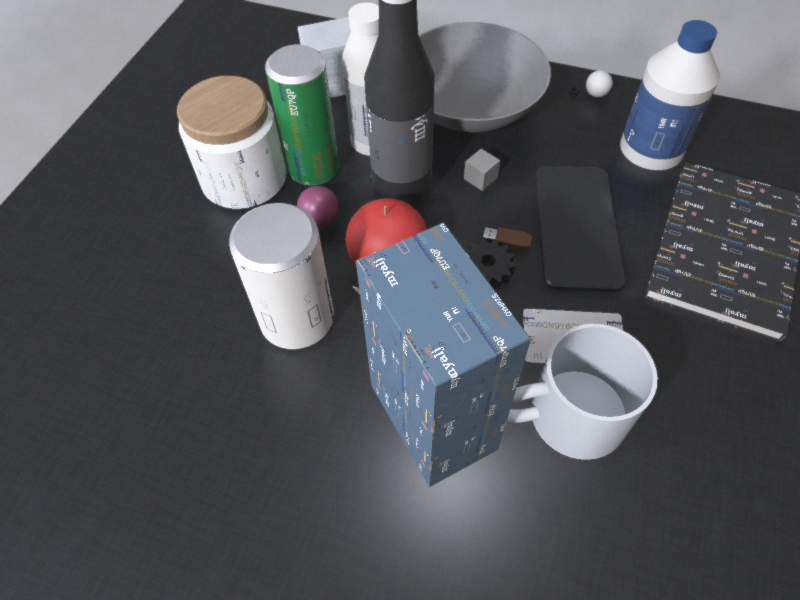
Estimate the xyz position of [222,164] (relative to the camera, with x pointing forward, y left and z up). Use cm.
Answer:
(60.3, 16.3, 12.4)

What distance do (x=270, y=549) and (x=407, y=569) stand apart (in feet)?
0.332

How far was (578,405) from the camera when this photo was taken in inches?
21.02

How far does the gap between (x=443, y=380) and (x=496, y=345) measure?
37 millimetres

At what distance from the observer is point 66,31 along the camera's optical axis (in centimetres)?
204.7

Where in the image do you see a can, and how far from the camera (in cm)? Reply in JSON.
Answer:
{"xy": [284, 274], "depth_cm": 47.7}

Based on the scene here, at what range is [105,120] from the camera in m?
0.737

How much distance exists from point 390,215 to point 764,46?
74.02 inches

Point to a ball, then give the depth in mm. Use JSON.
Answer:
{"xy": [319, 204], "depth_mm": 615}

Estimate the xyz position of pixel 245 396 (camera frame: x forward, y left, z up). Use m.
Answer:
(0.548, 0.129, -0.080)

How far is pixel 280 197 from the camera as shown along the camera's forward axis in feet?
2.196

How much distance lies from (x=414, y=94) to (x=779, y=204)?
1.232 feet

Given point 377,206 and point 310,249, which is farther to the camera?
point 377,206

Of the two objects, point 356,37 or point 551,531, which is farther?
point 356,37

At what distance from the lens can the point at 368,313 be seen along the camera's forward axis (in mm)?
436

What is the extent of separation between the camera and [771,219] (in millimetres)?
626

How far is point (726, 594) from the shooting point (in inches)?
18.05

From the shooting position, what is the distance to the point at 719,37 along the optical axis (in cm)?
197.0

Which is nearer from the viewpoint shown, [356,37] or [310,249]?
[310,249]
